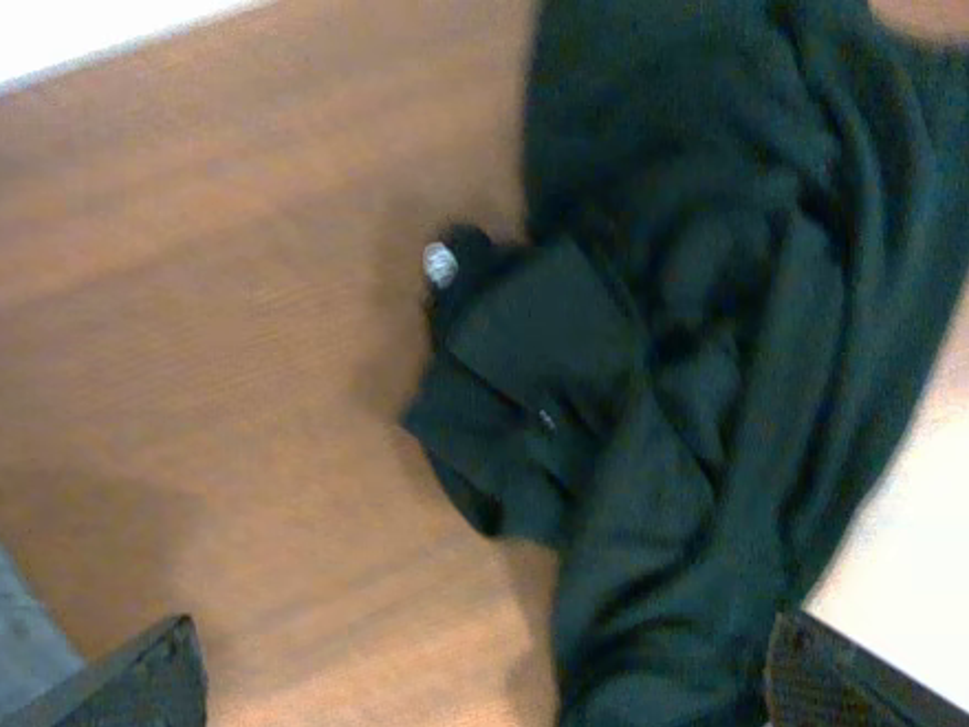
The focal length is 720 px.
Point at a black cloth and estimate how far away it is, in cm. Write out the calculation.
Location: (681, 362)
Edges: (457, 278), (895, 446)
Span in pixels = √((895 - 457)² + (446 - 278)²) = 469 px
Physical span ≈ 27.4 cm
Distance = focal length × physical span / span in pixels = 720 × 27.4 / 469 = 42.1 cm
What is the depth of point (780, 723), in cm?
9.3
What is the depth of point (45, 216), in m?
0.449
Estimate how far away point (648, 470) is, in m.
0.381
